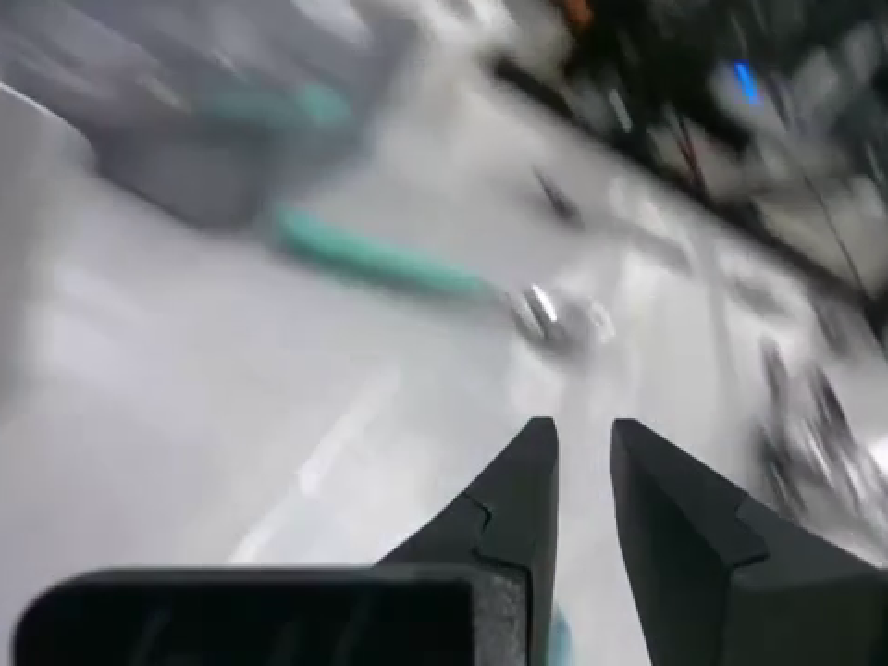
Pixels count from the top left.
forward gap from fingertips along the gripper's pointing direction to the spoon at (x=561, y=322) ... 229 mm
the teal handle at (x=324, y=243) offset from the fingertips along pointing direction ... 188 mm
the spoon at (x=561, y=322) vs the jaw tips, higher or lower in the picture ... higher
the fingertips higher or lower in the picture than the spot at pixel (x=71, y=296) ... lower
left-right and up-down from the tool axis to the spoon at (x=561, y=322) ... right: 6 mm, down: 53 mm
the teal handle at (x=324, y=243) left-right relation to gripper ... left
